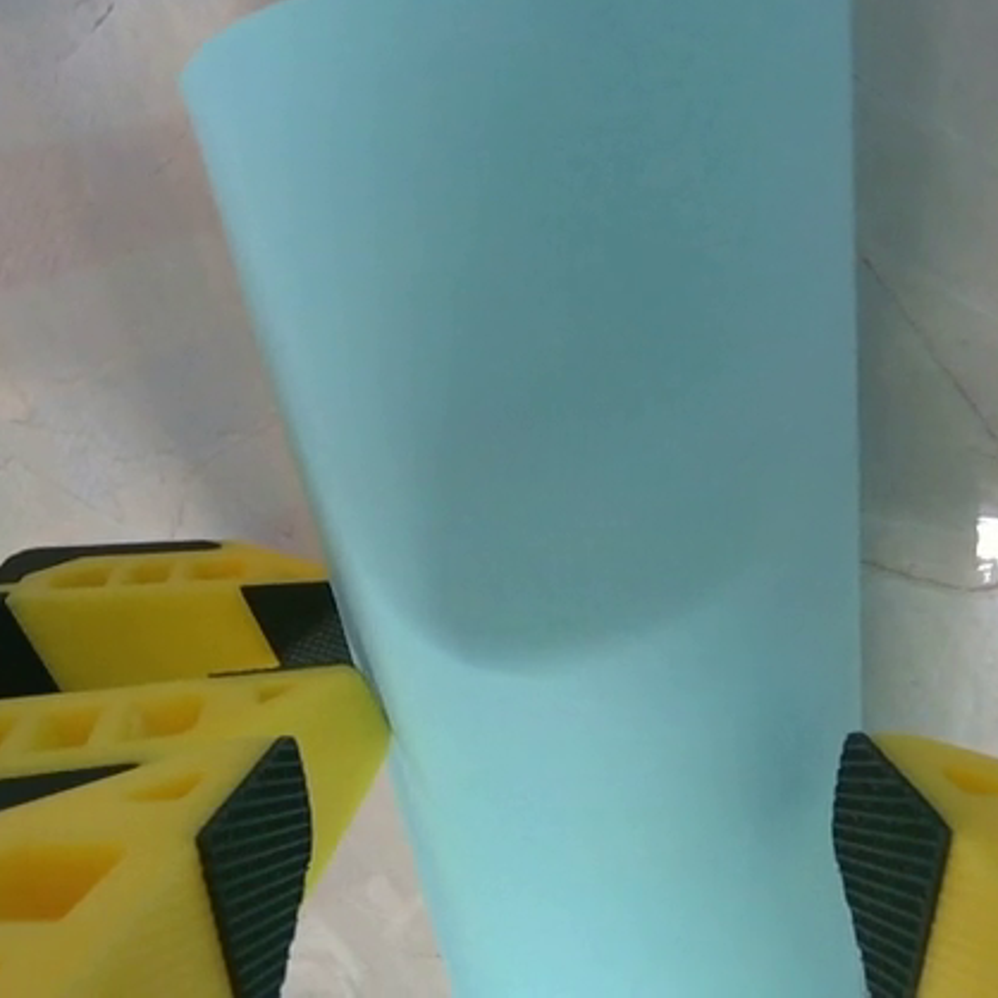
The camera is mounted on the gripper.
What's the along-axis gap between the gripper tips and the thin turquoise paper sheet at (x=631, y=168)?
Roughly 0.012 m.
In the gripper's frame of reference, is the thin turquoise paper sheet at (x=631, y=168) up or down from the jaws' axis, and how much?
Up: 0.057 m.
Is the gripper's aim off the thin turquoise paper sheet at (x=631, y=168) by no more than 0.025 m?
No.
